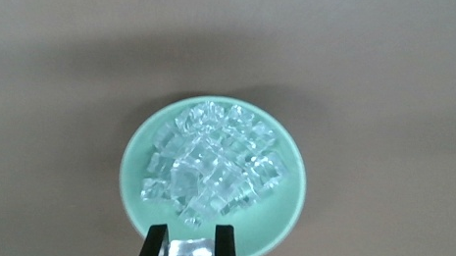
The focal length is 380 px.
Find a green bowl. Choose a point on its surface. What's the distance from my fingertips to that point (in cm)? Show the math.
Where the fingertips would meet: at (191, 245), depth ~ 16.4 cm
Green bowl: at (263, 224), depth ~ 28.9 cm
Ahead = object depth - fingertip depth = 28.9 - 16.4 = 12.5 cm
Right of the fingertips ~ 4.7 cm
Down from the fingertips ~ 2.9 cm
Total distance = sqrt(ahead**2 + right**2 + down**2) = sqrt(12.5**2 + 4.7**2 + 2.9**2) = 13.7 cm
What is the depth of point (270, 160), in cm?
28.5
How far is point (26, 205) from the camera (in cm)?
34.2
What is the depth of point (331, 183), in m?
0.322
